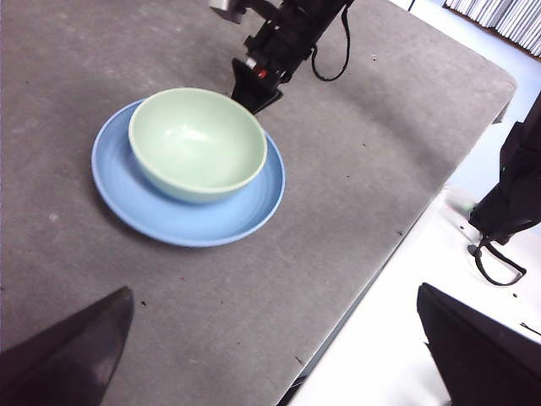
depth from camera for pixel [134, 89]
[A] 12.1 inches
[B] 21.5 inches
[B] 21.5 inches
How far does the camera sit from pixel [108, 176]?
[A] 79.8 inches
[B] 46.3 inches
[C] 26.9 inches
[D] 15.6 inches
[D] 15.6 inches
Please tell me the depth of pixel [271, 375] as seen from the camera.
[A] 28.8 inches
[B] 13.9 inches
[B] 13.9 inches
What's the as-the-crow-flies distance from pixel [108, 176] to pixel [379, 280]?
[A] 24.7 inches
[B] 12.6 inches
[B] 12.6 inches
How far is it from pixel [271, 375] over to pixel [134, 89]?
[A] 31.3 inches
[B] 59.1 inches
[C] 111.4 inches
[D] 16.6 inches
[D] 16.6 inches
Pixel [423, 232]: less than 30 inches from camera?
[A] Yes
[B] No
[A] Yes
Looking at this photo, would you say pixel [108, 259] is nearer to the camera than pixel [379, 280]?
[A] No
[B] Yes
[B] Yes
